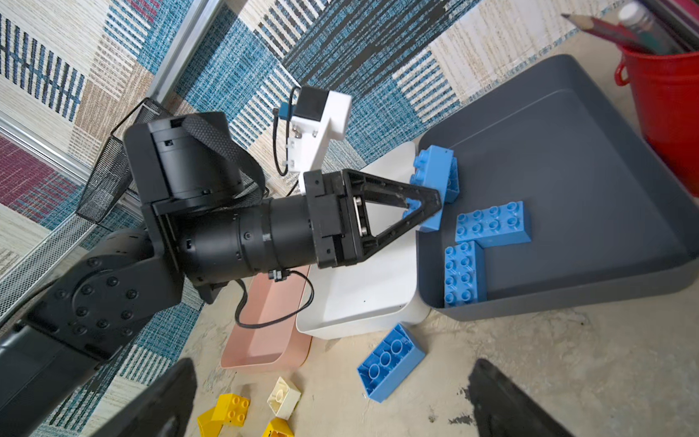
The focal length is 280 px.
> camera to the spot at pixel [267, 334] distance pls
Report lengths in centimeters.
Estimated at 48 cm.
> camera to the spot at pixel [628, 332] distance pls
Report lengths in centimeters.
Estimated at 20 cm.
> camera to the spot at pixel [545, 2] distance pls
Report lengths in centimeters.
Estimated at 40 cm.
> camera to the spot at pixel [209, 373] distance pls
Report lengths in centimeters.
Estimated at 55 cm.
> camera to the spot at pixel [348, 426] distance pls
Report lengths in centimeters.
Estimated at 29 cm.
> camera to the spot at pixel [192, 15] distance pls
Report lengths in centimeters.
Estimated at 41 cm.
